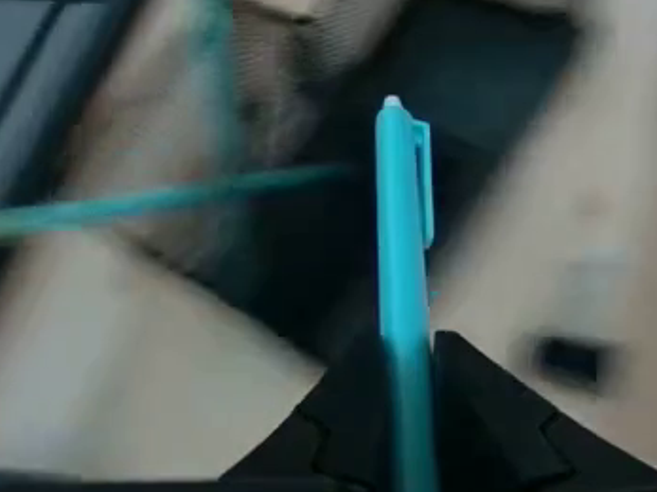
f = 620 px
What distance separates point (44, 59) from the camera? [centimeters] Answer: Around 191.8 cm
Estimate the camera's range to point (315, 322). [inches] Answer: Around 10.4 in
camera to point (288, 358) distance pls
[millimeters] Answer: Around 275 mm
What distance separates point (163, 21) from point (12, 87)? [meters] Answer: Around 1.785 m
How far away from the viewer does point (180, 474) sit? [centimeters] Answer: Around 27.3 cm
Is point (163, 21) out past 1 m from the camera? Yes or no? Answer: No
